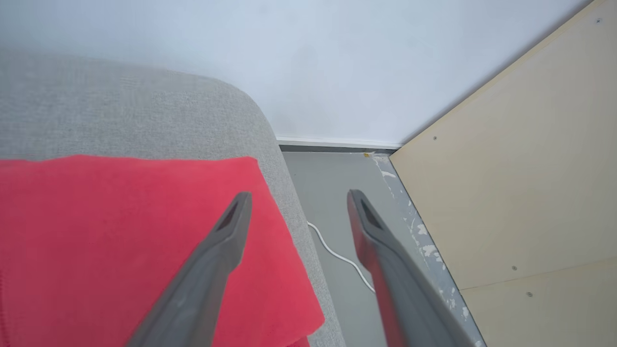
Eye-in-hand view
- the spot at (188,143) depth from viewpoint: 25.0 cm
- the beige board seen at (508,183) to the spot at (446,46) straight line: 36.9 cm
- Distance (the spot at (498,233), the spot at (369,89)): 50.2 cm
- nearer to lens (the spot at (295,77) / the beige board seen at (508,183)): the spot at (295,77)
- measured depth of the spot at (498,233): 60.8 cm
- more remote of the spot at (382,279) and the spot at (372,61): the spot at (372,61)
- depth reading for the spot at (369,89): 57.2 cm
